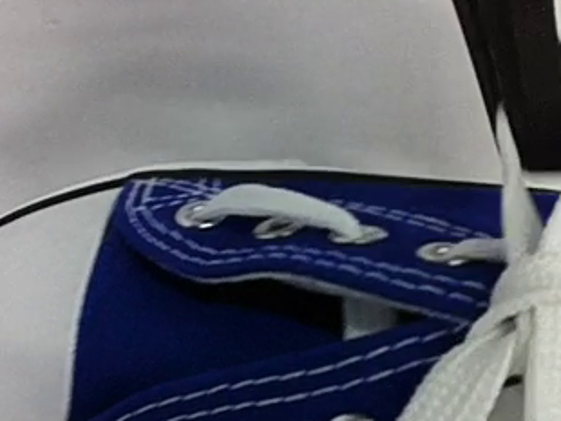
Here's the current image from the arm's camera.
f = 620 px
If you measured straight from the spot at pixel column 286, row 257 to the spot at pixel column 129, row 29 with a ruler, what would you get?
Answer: 13.5 centimeters.
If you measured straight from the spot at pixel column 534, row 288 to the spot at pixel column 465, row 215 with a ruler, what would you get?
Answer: 3.3 centimeters.
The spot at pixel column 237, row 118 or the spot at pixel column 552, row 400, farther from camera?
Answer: The spot at pixel column 237, row 118.
